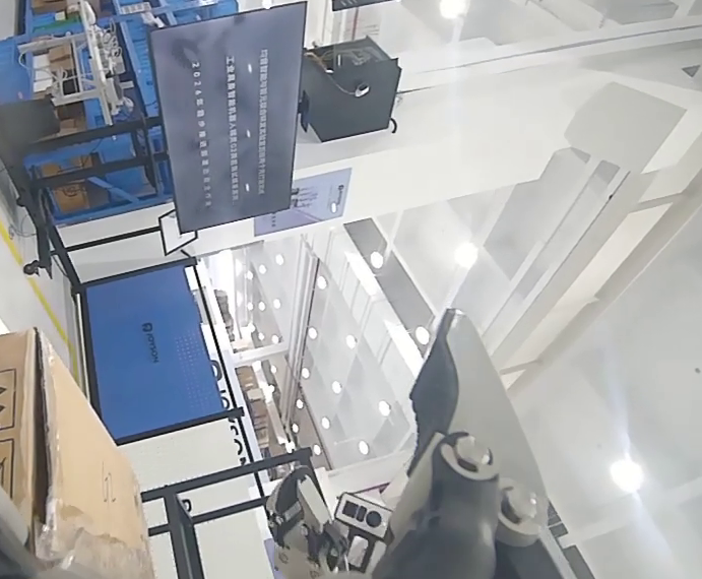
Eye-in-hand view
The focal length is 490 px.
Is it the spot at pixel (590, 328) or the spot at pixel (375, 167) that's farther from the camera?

spot at pixel (590, 328)

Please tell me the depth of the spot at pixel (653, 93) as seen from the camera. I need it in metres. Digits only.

4.94

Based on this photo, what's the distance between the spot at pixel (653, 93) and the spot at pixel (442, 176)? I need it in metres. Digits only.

1.89

